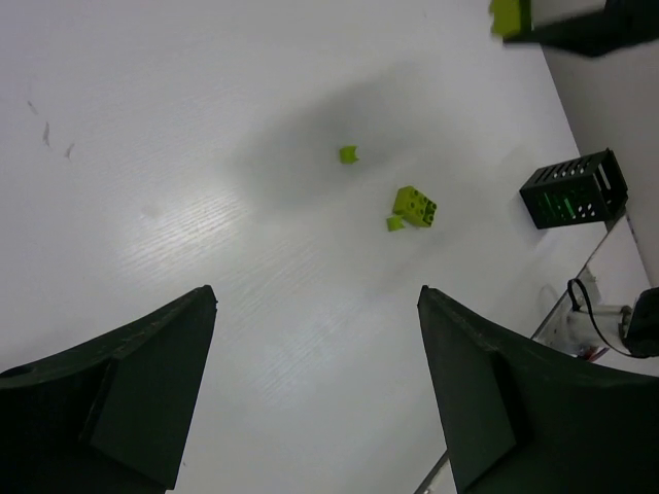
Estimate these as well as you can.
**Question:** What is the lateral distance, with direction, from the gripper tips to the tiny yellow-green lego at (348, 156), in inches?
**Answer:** 1.0 inches right

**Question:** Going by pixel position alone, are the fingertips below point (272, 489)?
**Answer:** no

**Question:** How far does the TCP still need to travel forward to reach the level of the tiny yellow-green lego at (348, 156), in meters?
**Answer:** 0.271 meters

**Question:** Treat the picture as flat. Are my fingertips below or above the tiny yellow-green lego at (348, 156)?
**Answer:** below

